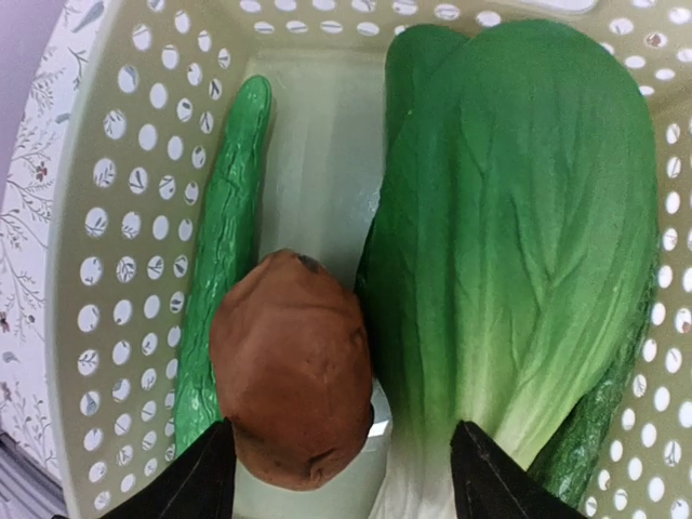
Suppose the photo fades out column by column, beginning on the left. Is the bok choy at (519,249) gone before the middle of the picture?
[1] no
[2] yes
1
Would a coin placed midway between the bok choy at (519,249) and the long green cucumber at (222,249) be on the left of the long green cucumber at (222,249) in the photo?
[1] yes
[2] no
2
